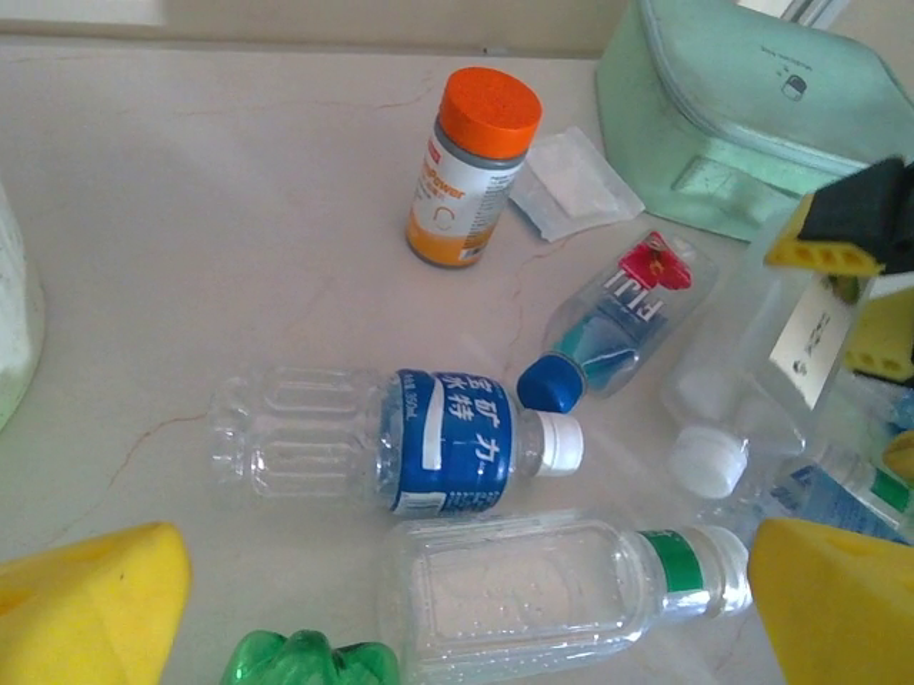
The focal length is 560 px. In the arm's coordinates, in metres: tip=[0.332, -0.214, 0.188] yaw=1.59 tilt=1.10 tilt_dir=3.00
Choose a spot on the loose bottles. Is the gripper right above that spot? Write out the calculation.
Loose bottles: pixel (400, 441)
Spot straight below the gripper: (364, 649)
Error right in the image ≈ 0.006 m
Error up in the image ≈ 0.072 m
Image right, in the arm's axes = (cos(yaw), sin(yaw)) = (cos(1.59), sin(1.59)) = (-0.019, 1.000)
Image up, in the arm's axes = (-sin(yaw), cos(yaw)) = (-1.000, -0.019)
Move = error right × image right + error up × image up = 0.006 × (-0.019, 1.000) + 0.072 × (-1.000, -0.019) = (-0.072, 0.005) m
Goal = tip + move = (0.332, -0.214) + (-0.072, 0.005) = (0.260, -0.209) m
Distance to move = √((-0.072)² + 0.005²) = 0.072 m
Lined up (within 0.02 m)? 0.072 ≥ 0.02, so no
